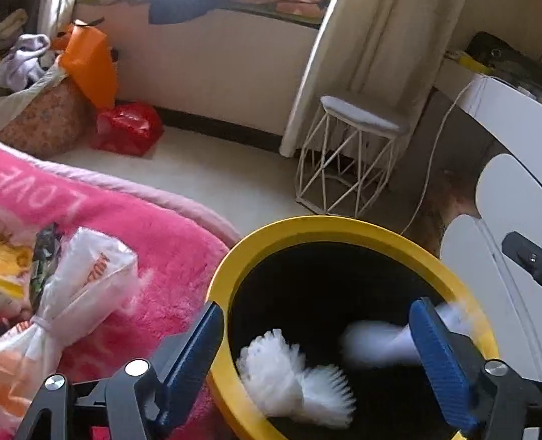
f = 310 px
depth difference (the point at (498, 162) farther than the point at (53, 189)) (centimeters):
29.6
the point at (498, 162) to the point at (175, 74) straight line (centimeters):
139.8
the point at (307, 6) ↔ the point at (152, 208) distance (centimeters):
119.1
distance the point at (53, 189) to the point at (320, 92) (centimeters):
103.6
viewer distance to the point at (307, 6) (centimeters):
106.7
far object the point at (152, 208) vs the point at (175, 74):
point at (175, 74)
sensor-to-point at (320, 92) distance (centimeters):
111.2
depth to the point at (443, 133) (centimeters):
119.6
